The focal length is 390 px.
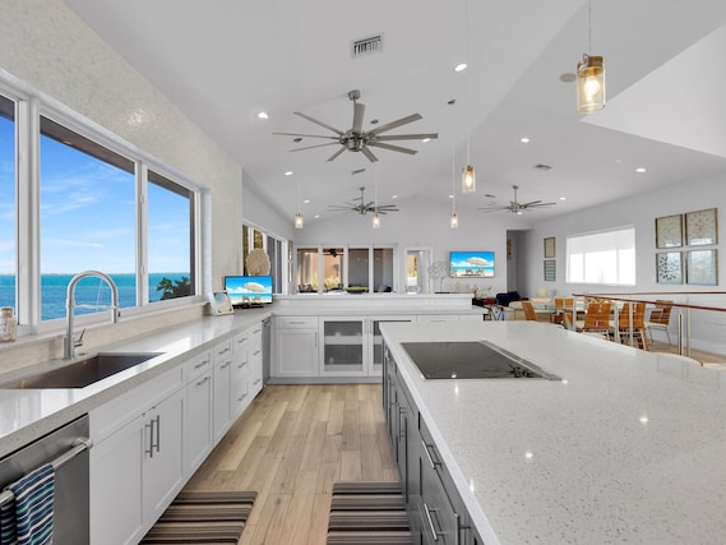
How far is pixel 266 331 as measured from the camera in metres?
4.10

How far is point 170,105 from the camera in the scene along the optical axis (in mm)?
3016

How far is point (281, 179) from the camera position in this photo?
611cm

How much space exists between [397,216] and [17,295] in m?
10.3

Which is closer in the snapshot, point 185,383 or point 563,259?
point 185,383

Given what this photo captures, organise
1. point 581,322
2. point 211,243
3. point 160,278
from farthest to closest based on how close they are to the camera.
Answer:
point 581,322 → point 211,243 → point 160,278

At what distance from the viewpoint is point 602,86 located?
1525mm

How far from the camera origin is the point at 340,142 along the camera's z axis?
3.78 meters

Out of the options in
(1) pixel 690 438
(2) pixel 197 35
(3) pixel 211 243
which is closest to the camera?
(1) pixel 690 438

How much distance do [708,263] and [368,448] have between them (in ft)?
21.3

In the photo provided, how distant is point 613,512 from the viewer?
647mm

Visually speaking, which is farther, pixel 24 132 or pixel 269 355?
pixel 269 355

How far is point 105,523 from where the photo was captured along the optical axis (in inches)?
56.0

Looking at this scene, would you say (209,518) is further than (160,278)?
No

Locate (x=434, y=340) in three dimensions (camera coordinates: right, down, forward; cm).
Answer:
(42, 40, 231)

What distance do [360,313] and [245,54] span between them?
2680mm

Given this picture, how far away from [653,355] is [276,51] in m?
2.86

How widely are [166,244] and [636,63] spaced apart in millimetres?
4982

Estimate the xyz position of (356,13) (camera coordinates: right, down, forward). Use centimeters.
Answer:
(-4, -166, 249)

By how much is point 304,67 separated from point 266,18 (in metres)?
0.66

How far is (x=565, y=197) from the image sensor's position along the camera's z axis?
874cm

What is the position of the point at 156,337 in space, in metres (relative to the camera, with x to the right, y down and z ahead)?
(-1.37, 0.43, 2.55)

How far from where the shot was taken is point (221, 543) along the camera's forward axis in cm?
185
